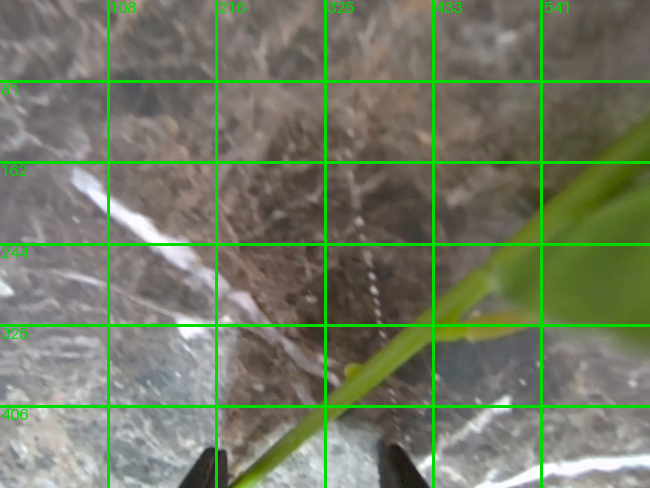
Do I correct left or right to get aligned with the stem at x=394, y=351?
right
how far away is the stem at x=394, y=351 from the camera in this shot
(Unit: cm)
8.7
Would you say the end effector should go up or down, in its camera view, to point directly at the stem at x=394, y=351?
up
